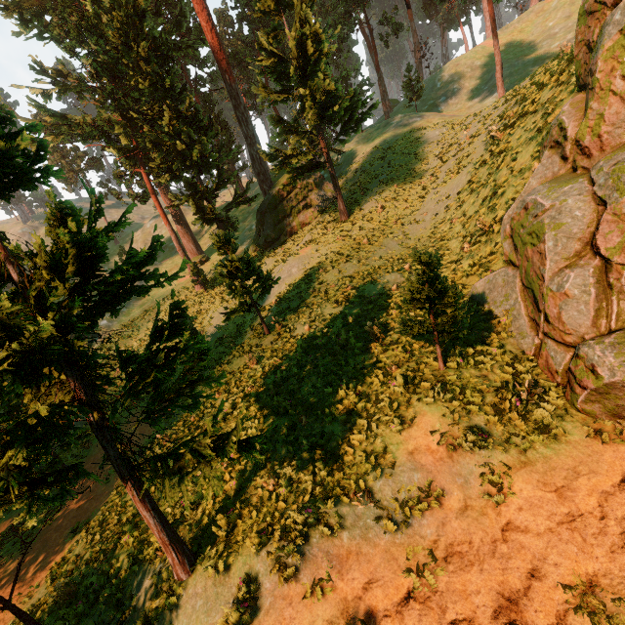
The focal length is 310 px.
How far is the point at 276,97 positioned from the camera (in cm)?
2464

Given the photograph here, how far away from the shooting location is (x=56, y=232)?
5.23m

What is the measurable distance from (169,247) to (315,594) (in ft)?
185

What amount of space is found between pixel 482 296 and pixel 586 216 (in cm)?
435

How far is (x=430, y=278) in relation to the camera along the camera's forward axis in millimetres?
8578

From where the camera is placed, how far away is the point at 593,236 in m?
7.21

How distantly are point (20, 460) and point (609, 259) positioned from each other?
11.3 m

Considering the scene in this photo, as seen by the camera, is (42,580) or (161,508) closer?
(161,508)

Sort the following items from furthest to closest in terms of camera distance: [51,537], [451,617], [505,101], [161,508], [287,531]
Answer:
1. [505,101]
2. [51,537]
3. [161,508]
4. [287,531]
5. [451,617]

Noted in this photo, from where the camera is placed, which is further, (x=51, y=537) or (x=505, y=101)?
(x=505, y=101)

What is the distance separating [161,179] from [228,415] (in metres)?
23.7

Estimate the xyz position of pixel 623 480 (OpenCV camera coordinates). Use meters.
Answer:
(6.00, 3.25, 6.03)

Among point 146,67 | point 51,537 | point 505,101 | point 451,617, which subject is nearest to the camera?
point 451,617

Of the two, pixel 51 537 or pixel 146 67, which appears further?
pixel 146 67

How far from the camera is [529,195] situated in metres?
8.98

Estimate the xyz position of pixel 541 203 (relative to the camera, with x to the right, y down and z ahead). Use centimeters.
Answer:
(606, -288, 827)

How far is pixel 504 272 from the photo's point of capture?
411 inches

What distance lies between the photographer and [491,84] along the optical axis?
40.2m

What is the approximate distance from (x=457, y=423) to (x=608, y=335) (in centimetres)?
375

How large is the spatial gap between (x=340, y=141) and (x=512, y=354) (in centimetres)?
2089

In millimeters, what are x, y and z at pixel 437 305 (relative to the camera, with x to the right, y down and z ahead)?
(3363, -196, 8375)

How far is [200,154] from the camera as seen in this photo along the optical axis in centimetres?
2556

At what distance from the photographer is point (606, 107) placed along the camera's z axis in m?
7.48
